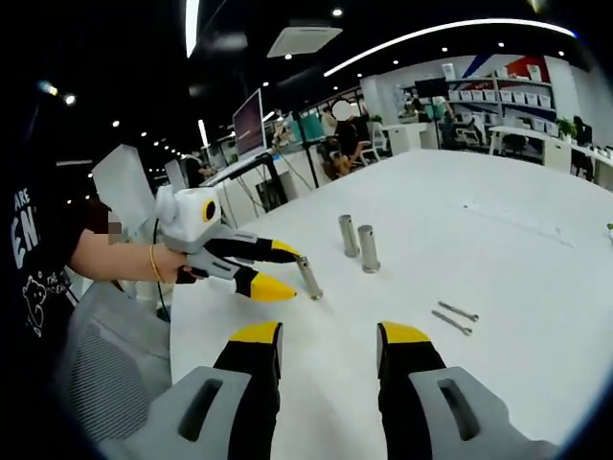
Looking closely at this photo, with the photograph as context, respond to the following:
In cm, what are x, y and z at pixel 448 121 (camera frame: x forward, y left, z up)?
(335.5, -289.9, 253.0)

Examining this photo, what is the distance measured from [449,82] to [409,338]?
563.4 centimetres

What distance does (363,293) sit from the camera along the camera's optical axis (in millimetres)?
240

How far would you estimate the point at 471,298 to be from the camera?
0.174 metres

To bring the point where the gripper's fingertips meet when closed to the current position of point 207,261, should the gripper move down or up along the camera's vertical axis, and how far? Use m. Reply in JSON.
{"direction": "up", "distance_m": 0.031}

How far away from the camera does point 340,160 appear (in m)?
2.070

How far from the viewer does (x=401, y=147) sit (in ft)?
9.600

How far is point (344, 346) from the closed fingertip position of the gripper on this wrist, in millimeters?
81

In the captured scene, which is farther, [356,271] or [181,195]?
[356,271]

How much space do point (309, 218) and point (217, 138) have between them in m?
5.074

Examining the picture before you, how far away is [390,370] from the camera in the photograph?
6.4 cm

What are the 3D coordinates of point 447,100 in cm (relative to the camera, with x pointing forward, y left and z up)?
(332.7, -306.1, 319.5)

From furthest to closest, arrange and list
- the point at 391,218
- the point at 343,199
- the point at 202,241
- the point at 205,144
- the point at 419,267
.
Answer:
the point at 205,144 → the point at 343,199 → the point at 391,218 → the point at 419,267 → the point at 202,241

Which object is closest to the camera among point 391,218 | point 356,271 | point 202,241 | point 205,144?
point 202,241

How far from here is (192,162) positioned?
8.971 ft

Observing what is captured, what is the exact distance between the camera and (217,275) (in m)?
0.193

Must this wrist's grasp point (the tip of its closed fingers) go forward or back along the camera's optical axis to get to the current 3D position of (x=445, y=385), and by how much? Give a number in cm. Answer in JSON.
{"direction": "back", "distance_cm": 8.4}

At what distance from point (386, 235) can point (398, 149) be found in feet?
10.648

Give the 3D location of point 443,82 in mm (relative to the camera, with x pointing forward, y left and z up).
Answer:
(2275, -2160, 2623)

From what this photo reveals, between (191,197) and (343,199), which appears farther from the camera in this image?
(343,199)

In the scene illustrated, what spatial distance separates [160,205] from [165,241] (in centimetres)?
4.9

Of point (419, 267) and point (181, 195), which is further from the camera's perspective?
point (419, 267)

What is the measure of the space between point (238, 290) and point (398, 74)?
19.777 ft

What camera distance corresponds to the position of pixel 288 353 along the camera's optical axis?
19.1 cm

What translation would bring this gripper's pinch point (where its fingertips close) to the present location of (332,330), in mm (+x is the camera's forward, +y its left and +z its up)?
(80, -11, -44)

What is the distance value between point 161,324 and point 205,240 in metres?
0.222

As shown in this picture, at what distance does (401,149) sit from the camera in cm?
293.9
